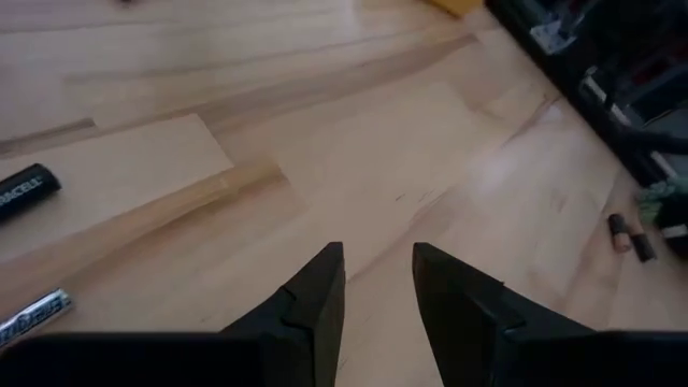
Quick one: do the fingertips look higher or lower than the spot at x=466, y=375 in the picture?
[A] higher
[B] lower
[A] higher
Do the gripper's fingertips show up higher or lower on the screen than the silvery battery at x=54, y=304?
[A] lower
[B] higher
[B] higher
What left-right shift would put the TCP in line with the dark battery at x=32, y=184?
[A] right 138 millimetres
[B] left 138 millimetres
[B] left 138 millimetres
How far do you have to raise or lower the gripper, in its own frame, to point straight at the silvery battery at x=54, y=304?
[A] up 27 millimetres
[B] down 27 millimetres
[B] down 27 millimetres
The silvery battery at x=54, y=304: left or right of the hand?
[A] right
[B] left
[B] left
